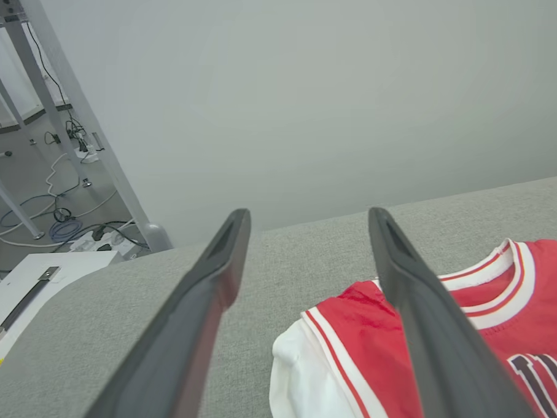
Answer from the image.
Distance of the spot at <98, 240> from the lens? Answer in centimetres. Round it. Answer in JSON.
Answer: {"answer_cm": 101}
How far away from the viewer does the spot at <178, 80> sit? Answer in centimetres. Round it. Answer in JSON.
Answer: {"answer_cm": 48}
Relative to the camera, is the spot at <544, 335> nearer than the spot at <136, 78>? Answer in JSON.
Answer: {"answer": true}
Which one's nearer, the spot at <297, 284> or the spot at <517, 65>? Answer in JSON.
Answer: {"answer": "spot at <297, 284>"}
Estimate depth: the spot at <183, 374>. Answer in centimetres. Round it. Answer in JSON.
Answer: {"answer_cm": 6}
